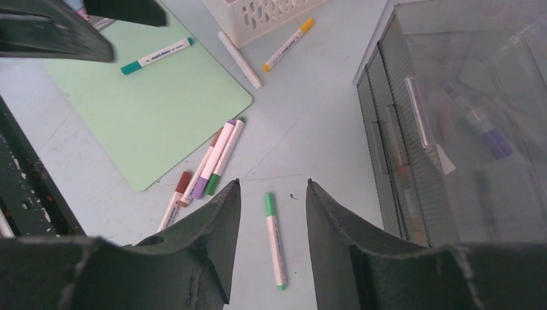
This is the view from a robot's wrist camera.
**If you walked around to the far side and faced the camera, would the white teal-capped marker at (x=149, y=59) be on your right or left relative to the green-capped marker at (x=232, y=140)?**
right

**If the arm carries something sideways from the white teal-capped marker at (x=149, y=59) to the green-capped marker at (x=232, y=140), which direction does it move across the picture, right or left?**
right

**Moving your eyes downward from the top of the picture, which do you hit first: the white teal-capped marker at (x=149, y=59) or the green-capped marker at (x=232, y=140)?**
the white teal-capped marker

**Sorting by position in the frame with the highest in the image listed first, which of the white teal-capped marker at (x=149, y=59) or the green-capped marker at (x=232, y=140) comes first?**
the white teal-capped marker

